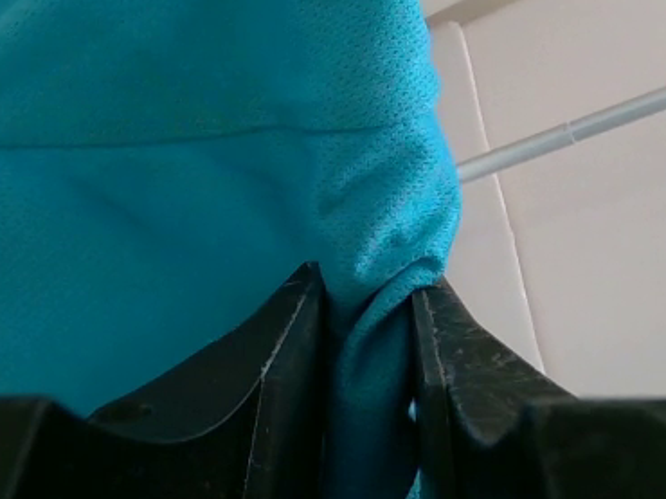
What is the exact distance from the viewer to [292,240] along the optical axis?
0.507 ft

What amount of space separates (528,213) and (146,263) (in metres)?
0.723

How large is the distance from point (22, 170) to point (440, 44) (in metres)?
0.836

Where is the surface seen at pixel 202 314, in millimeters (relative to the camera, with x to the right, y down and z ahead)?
(-30, 15, 170)

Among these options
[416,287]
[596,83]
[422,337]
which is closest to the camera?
[422,337]

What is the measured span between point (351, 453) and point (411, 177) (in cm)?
4.9

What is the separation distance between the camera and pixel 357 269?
4.92 inches

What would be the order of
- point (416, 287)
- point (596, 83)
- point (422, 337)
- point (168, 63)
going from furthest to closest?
point (596, 83) → point (168, 63) → point (416, 287) → point (422, 337)

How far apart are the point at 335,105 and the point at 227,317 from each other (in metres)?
0.062

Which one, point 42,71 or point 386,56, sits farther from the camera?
point 42,71

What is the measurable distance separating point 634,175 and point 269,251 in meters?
0.724

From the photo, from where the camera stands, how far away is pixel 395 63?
12.6 centimetres

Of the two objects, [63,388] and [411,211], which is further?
[63,388]

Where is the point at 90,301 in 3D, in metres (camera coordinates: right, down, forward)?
(-0.056, 0.012, 0.169)

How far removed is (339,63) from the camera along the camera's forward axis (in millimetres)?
129

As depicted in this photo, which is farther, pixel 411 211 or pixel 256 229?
pixel 256 229

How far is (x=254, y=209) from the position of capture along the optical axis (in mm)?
158

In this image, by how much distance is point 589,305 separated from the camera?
78.0 centimetres

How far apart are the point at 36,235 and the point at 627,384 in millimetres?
713

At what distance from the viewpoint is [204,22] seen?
146mm

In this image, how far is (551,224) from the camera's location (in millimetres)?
817

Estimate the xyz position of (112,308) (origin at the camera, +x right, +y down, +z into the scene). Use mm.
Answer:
(-51, 14, 170)

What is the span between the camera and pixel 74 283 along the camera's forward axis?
0.552 ft
